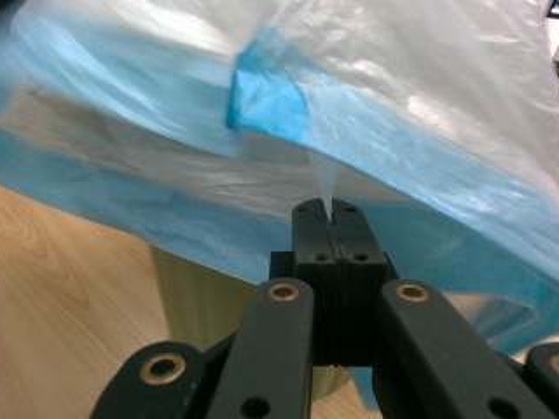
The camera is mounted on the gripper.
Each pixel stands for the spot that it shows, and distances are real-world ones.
Euclidean distance the spot at pixel x=213, y=355 to the spot at pixel x=98, y=306 - 11.2 inches
Euclidean distance the spot at pixel x=109, y=351 to the spot at pixel x=34, y=262 - 5.2 inches
Euclidean distance the spot at pixel x=74, y=343 to the spot at pixel x=320, y=400 - 7.1 inches
the spot at pixel x=34, y=262 distance from viewpoint - 13.6 inches
distant one of the spot at pixel x=320, y=400, the spot at pixel x=105, y=308 - the spot at pixel x=105, y=308
viewer distance to the spot at pixel x=98, y=306 - 12.1 inches
closer to camera (the spot at pixel x=213, y=355 vs the spot at pixel x=74, y=343) - the spot at pixel x=213, y=355
